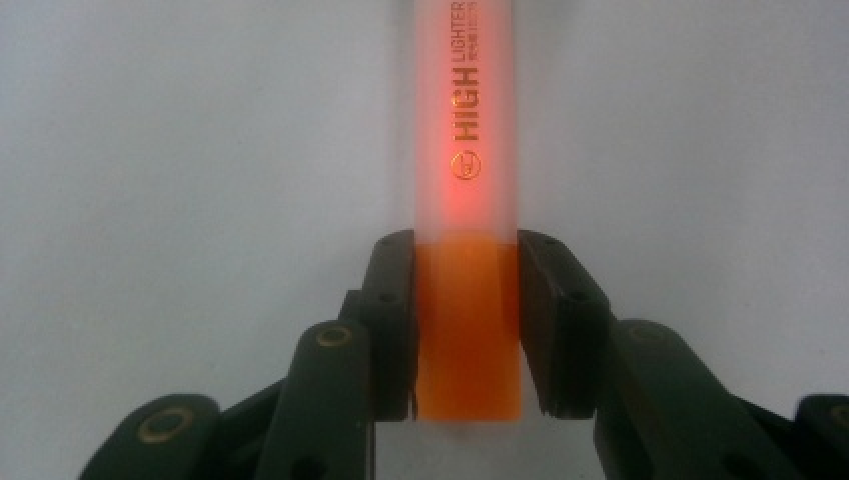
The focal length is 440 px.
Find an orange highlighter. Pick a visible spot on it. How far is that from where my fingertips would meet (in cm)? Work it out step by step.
Where the fingertips would meet: pixel (461, 269), depth: about 11.4 cm
Orange highlighter: pixel (467, 289), depth: about 8.2 cm
Ahead = object depth - fingertip depth = 8.2 - 11.4 = -3.2 cm
Right of the fingertips: about -0.2 cm
Down from the fingertips: about 0.2 cm
Distance = sqrt(ahead^2 + right^2 + down^2) = sqrt((-3.2)^2 + (-0.2)^2 + 0.2^2) = 3.2 cm
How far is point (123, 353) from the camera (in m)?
0.109
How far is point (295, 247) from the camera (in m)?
0.114
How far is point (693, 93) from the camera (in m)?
0.123
